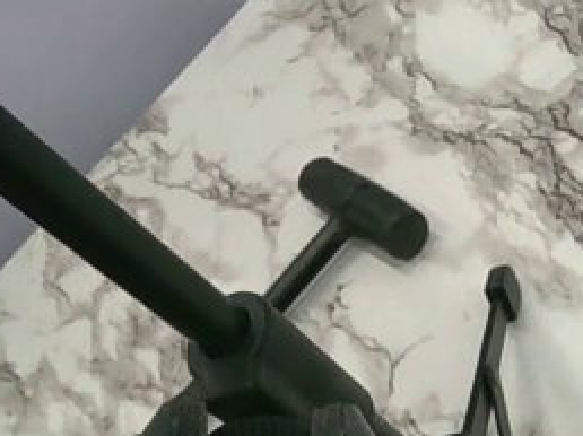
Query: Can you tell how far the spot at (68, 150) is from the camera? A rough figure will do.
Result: 60 centimeters.
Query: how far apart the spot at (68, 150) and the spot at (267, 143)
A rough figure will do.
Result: Just about 18 centimeters.
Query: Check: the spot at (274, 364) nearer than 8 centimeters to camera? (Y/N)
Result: N
